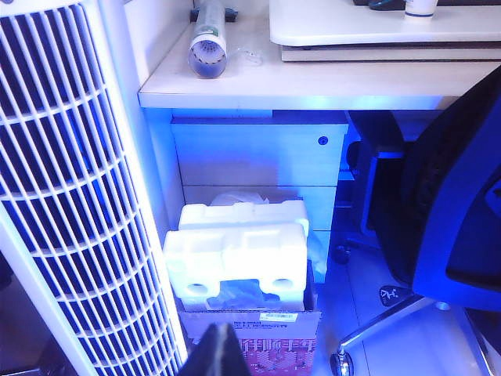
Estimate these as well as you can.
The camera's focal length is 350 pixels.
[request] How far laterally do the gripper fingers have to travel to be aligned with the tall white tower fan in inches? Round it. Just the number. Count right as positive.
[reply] -8
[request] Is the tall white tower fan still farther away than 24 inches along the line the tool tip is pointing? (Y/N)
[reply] N.
